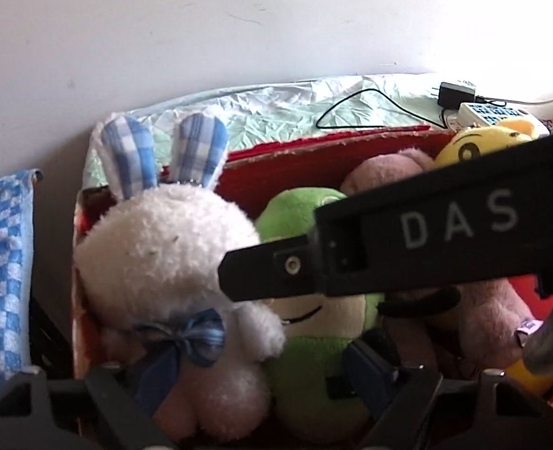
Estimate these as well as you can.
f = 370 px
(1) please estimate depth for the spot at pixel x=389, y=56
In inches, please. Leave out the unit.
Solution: 26.2
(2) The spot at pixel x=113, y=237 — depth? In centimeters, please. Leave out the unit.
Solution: 13.5
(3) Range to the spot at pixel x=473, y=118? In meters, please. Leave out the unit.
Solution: 0.521
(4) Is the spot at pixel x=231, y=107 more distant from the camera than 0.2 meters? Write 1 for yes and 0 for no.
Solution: 1
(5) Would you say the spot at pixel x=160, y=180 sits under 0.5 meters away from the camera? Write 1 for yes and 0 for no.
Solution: 1
